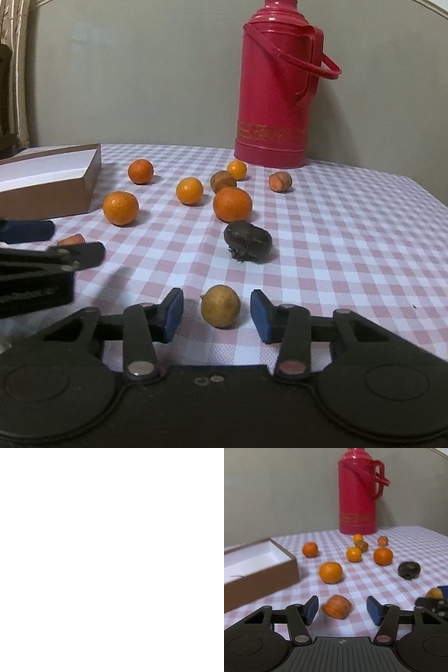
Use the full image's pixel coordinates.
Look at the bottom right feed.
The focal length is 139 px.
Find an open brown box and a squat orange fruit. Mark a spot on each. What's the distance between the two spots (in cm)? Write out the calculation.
Open brown box: pixel (241, 567), depth: about 28.7 cm
Squat orange fruit: pixel (336, 609), depth: about 15.0 cm
Difference across the image: about 25.8 cm
Depth difference = 28.7 - 15.0 = 13.7 cm
Total distance = sqrt(difference across the image^2 + depth difference^2) = sqrt(25.8^2 + 13.7^2) = 29.2 cm
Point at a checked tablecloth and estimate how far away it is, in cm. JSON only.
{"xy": [426, 552], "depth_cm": 34.4}
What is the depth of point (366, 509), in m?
0.465
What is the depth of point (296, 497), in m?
0.520
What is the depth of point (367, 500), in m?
0.450
